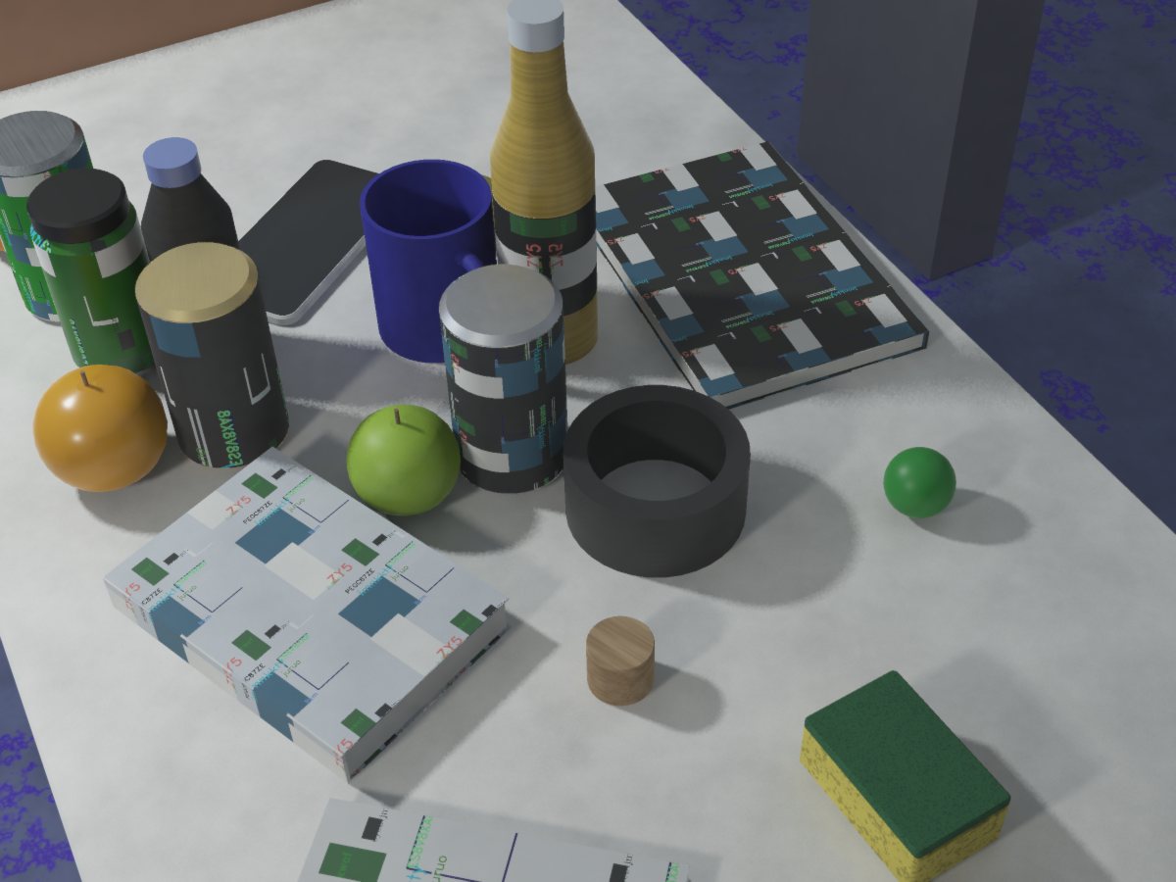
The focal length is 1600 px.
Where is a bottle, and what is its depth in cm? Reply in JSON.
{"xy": [547, 172], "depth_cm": 89.2}
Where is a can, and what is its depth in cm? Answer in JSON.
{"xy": [506, 376], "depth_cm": 84.7}
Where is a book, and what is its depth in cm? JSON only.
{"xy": [749, 276], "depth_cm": 102.7}
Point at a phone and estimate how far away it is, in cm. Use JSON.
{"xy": [308, 238], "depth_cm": 107.4}
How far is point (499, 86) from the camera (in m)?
1.211
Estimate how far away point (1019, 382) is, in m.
1.965
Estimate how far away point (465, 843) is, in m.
0.749
